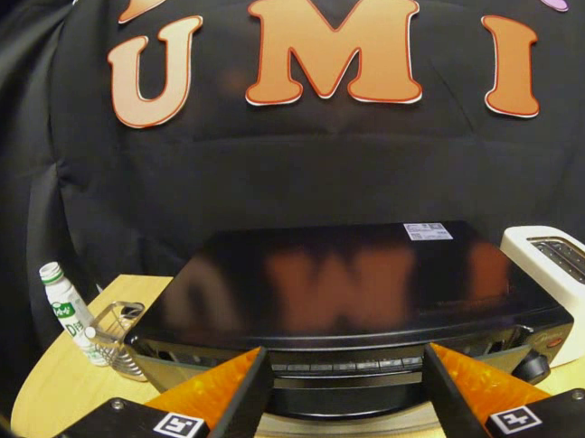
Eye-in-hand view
Find the difference in distance from the camera, pixel (529, 136) versus the shut toaster oven at (351, 302). (in inches) Number only.
11.3

Compute the depth of pixel (458, 183) in camera coordinates. (in inches) Number only.
21.3

Camera distance of pixel (359, 358)? (in inches) Number only.
5.9

Camera-to-pixel (131, 172) range? (in inches) Number only.
27.2

Which object, pixel (258, 156) or pixel (312, 251), has more distance to the camera?
pixel (258, 156)

Can you estimate how far the shut toaster oven at (351, 302) is from pixel (131, 172)? (in inches) Number only.
28.3

how far away is pixel (221, 197) from the camera in this shot
(in inches) Number only.
25.4

Estimate the true distance between pixel (529, 136) and pixel (258, 156). (in inches) Number only.
23.6

